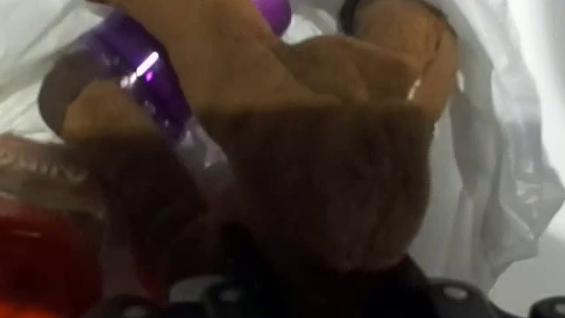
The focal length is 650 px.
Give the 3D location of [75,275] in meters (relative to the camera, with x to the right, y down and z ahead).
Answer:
(-0.049, 0.028, 0.150)

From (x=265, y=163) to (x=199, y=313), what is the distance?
0.111 ft

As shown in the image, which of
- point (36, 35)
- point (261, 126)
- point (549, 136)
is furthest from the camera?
point (549, 136)

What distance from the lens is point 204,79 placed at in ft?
0.47

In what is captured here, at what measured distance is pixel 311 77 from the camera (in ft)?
0.46

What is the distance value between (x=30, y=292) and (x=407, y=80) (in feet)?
0.32

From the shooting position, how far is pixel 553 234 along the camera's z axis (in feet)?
1.01

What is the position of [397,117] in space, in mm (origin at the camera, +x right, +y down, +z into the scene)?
(22, -8, 136)

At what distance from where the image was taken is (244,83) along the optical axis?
139 millimetres

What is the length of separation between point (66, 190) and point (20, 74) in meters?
0.06

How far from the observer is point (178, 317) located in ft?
0.41

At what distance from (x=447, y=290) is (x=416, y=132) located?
0.03m

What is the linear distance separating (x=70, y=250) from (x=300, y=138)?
6.1 cm

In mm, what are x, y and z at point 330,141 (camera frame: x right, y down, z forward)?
(9, -3, 134)

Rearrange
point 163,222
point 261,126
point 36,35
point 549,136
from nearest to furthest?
1. point 261,126
2. point 163,222
3. point 36,35
4. point 549,136

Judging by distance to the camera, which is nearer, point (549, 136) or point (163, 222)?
point (163, 222)

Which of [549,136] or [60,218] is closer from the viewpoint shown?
[60,218]

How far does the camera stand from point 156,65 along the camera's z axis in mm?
180

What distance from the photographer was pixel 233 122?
0.450 feet

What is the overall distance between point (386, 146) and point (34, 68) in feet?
0.43

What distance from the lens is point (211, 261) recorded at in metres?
0.16

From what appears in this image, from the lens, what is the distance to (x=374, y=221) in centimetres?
13.4
